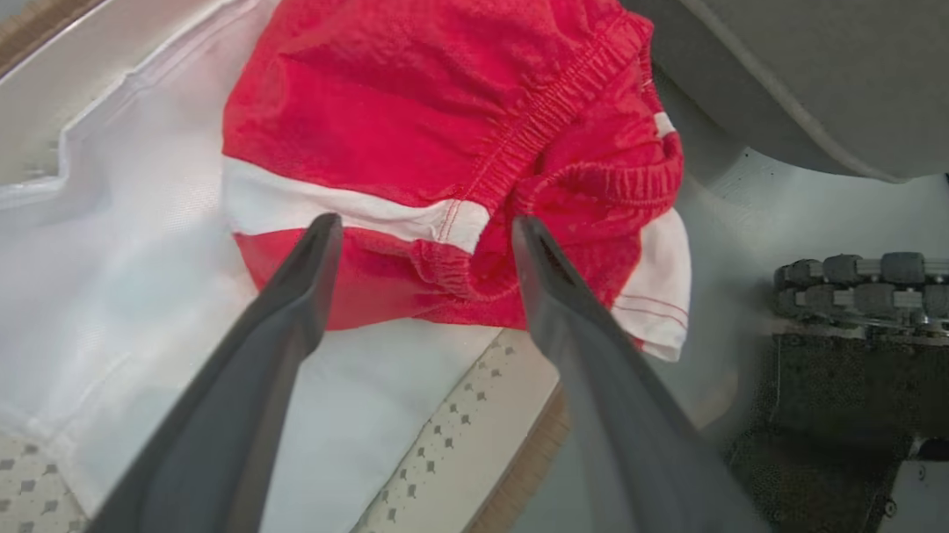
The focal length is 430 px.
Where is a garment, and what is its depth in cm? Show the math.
Position in the image: (444, 107)
Opposite edges: (228, 98), (678, 139)
Apparent size = √((678 - 228)² + (139 - 98)²) = 452 px
True size ≈ 20.6 cm
Distance = focal length · true size / apparent size = 430 · 20.6 / 452 = 19.6 cm
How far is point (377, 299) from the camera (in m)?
0.204
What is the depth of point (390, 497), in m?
0.197
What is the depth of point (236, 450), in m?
0.058
